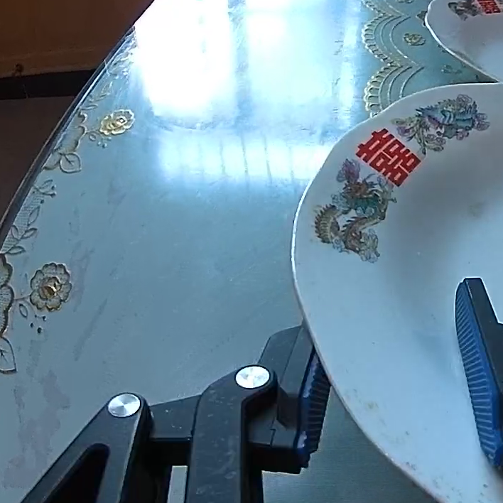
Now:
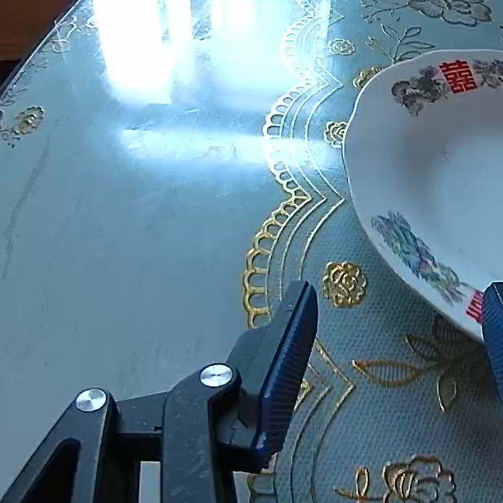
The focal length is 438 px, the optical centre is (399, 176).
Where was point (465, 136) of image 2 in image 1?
[496, 37]
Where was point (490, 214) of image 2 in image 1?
out of view
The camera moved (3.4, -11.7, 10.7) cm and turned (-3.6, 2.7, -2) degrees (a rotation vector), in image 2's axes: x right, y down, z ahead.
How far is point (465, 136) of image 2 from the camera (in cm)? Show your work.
Same point in image 1: (496, 37)
Lens distortion: too large to triangulate
Estimated depth ≈ 24.7 cm
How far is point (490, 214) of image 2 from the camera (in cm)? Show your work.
Same point in image 1: out of view, so can't triangulate
Estimated depth ≈ 22.1 cm
